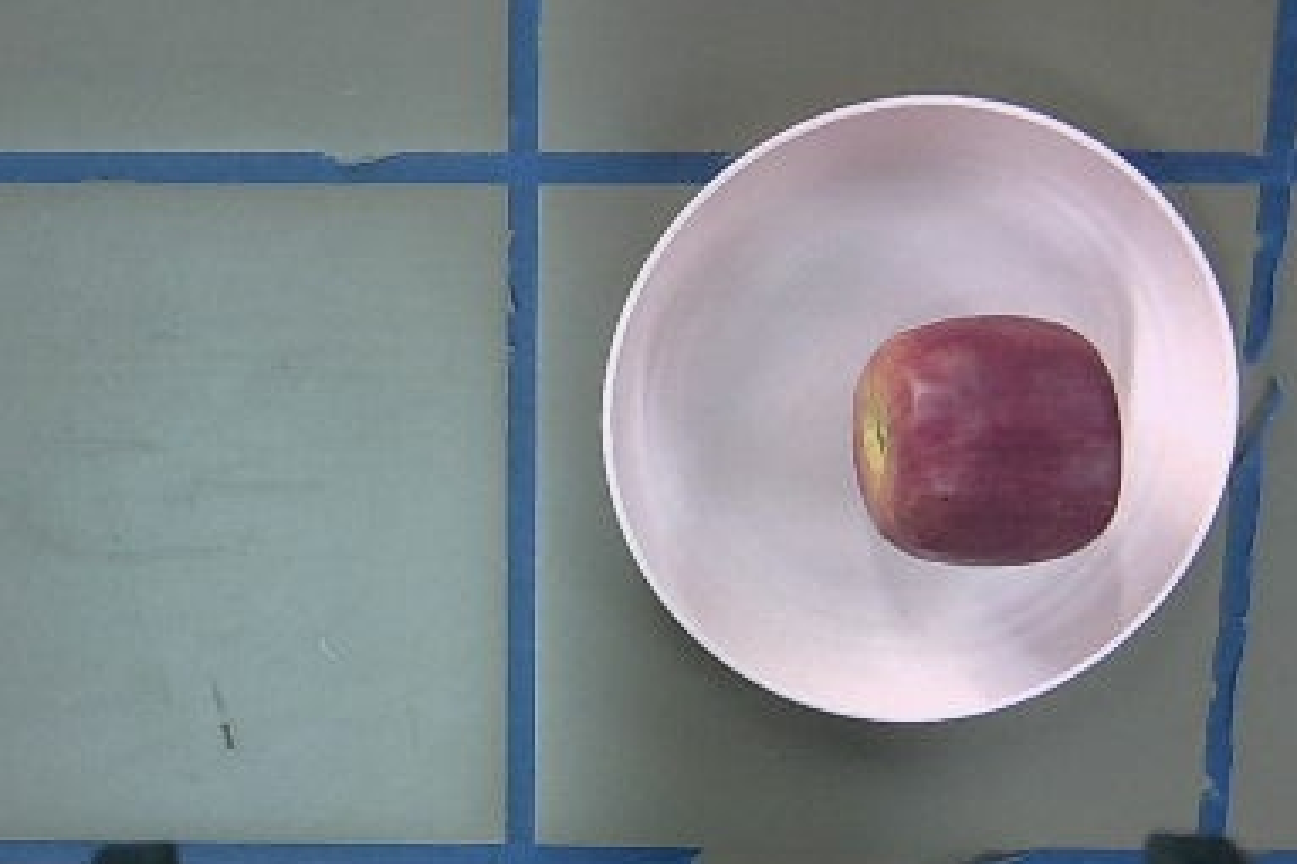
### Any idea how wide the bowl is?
~194 mm

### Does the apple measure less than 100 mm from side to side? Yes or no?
Yes

